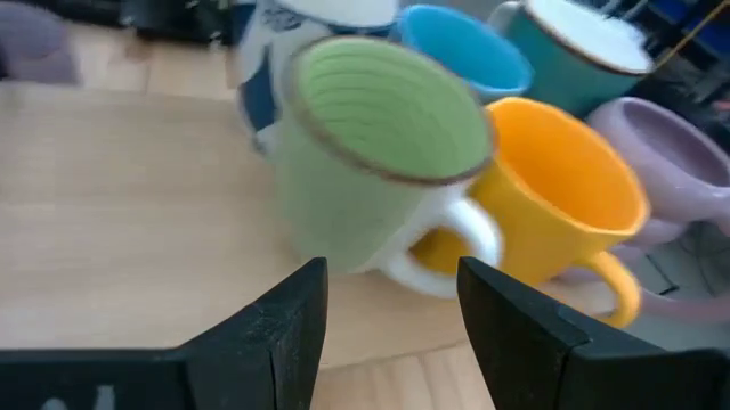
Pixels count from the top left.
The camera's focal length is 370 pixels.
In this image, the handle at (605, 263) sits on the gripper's right.
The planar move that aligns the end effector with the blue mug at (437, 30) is 41 mm to the right and 80 mm up.
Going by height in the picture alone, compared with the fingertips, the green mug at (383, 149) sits higher.
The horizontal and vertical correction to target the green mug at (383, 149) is 1 mm to the left and 20 mm up.
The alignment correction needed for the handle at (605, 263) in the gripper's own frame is 98 mm to the right and 26 mm down.
